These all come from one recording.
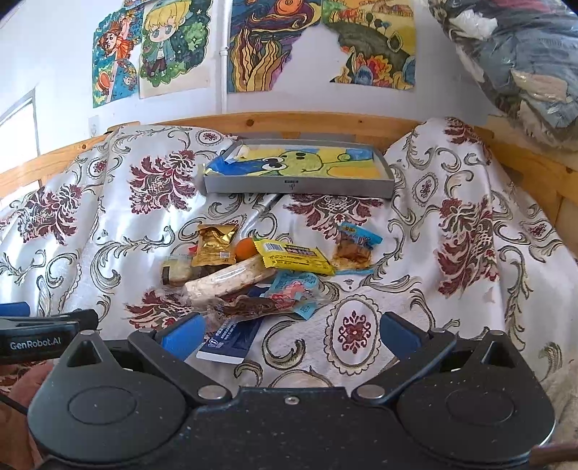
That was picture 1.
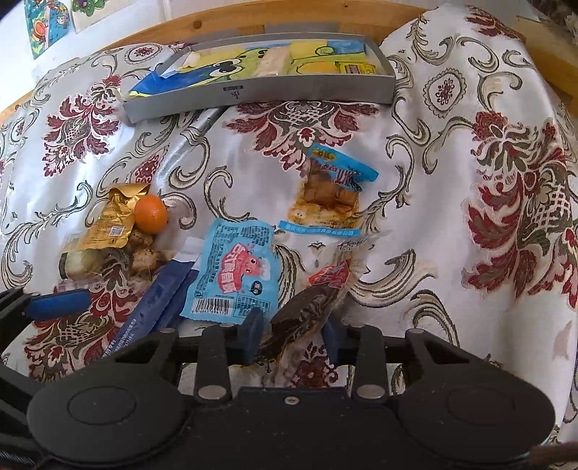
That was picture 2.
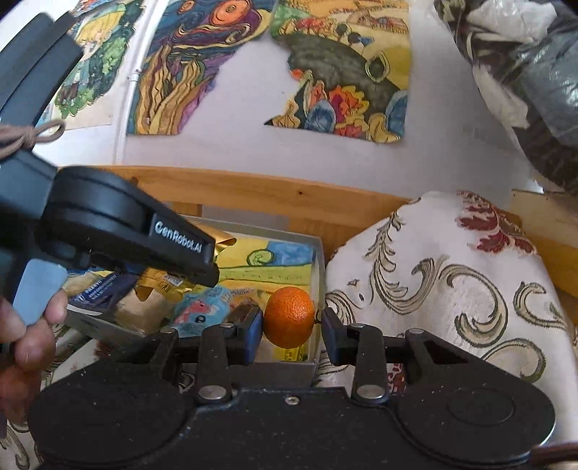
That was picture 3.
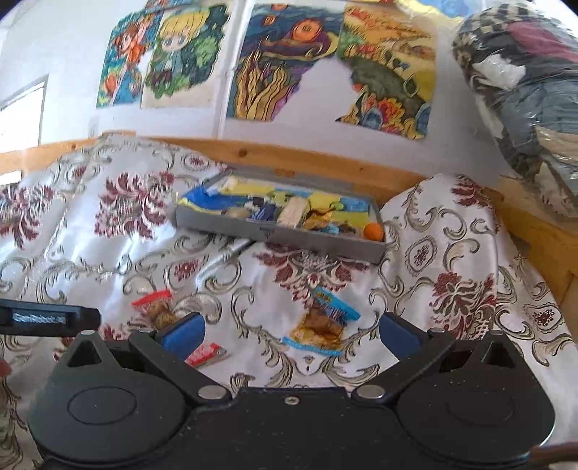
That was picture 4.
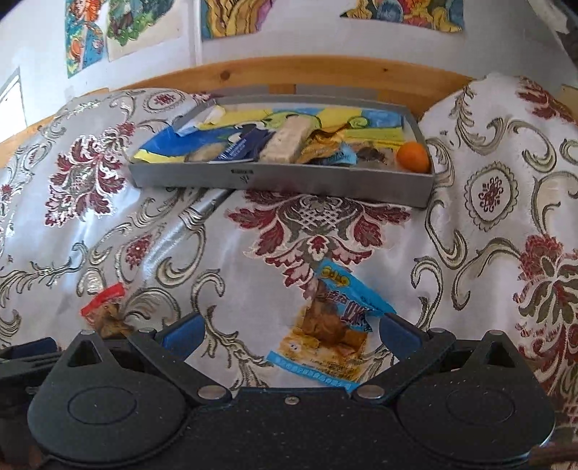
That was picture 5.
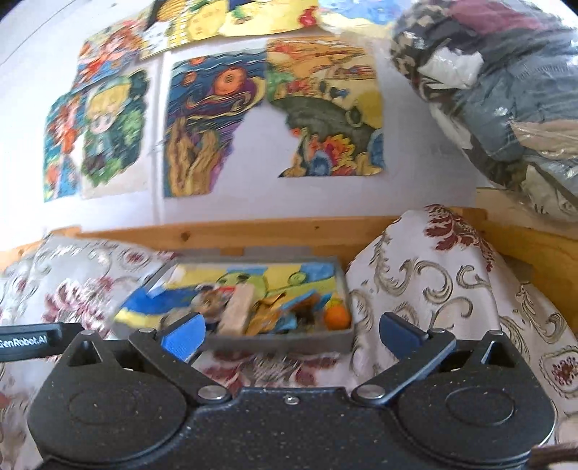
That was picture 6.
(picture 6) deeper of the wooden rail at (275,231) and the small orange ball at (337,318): The wooden rail.
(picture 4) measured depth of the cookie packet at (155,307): 0.30m.
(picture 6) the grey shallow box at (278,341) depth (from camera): 0.32m.
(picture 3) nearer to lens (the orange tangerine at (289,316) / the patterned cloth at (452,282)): The orange tangerine.
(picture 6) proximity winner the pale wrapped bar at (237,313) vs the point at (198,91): The pale wrapped bar at (237,313).
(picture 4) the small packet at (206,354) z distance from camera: 0.28m.
